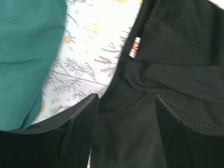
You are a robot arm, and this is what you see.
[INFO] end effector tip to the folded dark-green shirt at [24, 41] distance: 13.1 centimetres
